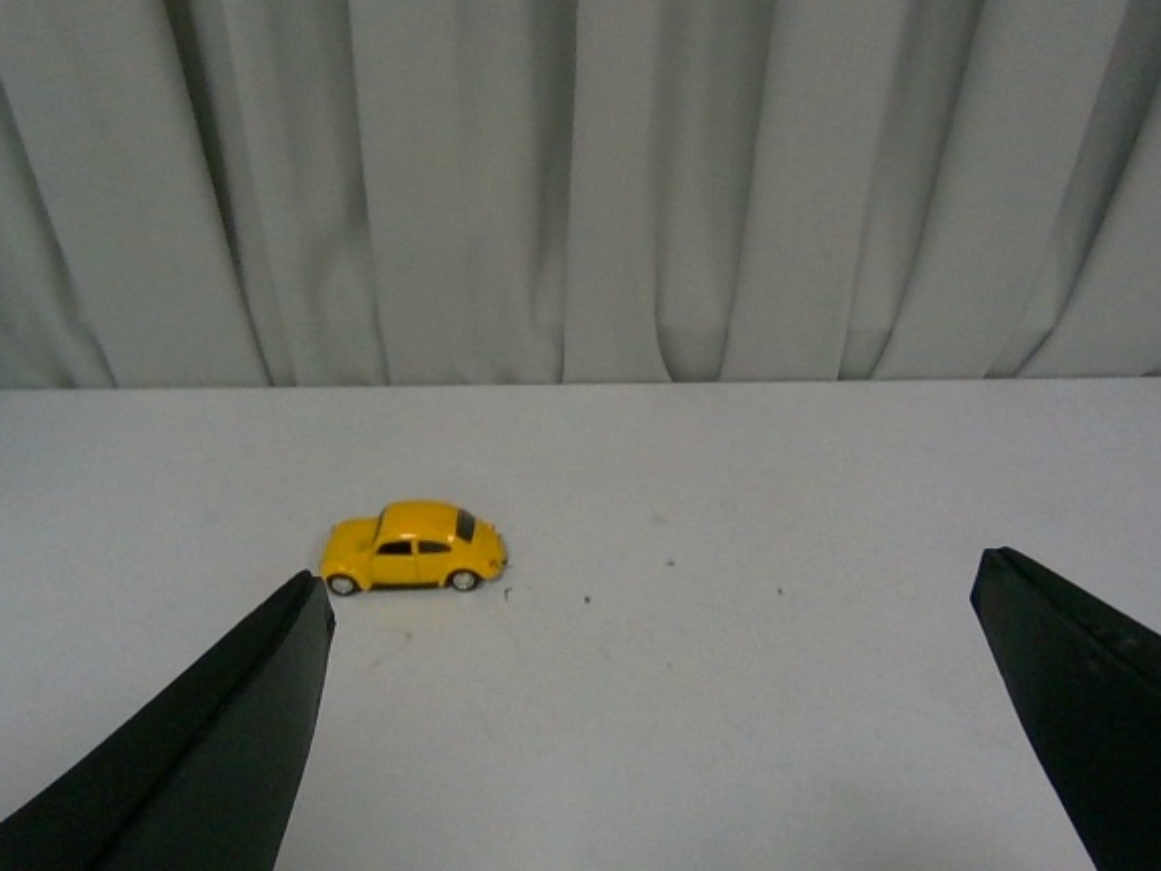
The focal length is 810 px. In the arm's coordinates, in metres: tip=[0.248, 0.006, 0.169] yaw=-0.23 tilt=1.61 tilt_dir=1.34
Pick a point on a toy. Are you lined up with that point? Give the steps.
Toy: at (424, 543)
Spot straight below the gripper: below the picture
Offset right in the picture ≈ -0.081 m
Offset up in the picture ≈ 0.267 m
Picture right, in the arm's axes = (cos(yaw), sin(yaw)) = (cos(-0.23), sin(-0.23)) = (0.974, -0.228)
Picture up, in the arm's axes = (-sin(yaw), cos(yaw)) = (0.228, 0.974)
Move = offset right * picture right + offset up * picture up = -0.081 * (0.974, -0.228) + 0.267 * (0.228, 0.974) = (-0.018, 0.279) m
Goal = tip + move = (0.248, 0.006) + (-0.018, 0.279) = (0.230, 0.285) m
Length of the move = sqrt((-0.018)^2 + 0.279^2) = 0.280 m
Lined up (within 0.02 m)? 0.280 >= 0.02, so no
